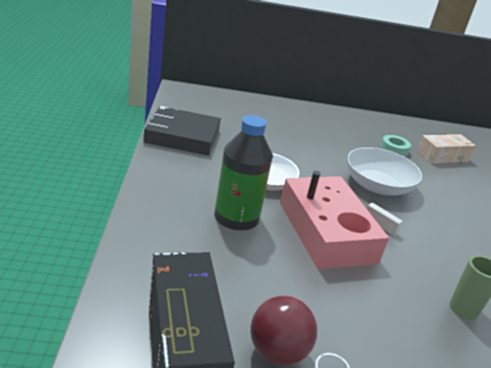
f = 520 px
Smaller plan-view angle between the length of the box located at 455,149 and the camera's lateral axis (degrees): 19 degrees
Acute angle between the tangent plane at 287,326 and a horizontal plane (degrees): 37 degrees
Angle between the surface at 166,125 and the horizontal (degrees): 0 degrees
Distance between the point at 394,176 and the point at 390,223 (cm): 16.3 cm
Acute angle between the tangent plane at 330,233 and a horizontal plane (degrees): 0 degrees
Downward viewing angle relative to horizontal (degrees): 32 degrees
